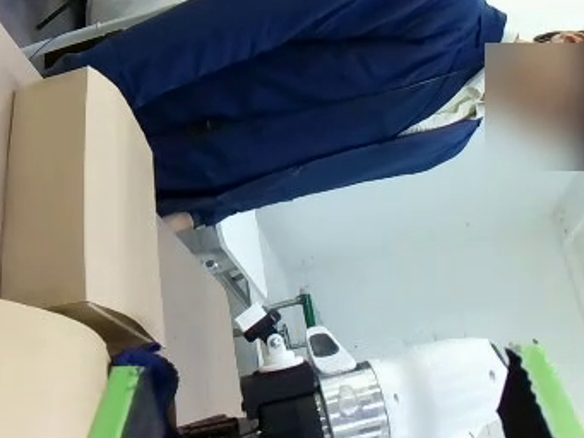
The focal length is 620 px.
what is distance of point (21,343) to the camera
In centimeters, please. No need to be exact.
Looks like 38 cm.
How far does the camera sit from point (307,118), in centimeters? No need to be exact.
Looks like 92 cm.
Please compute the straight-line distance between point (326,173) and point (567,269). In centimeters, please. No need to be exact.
approx 340 cm
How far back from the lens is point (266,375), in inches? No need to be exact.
Approximately 21 in.
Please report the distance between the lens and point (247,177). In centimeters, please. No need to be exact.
Point (247,177) sits about 97 cm away.
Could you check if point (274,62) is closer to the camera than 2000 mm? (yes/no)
Yes.
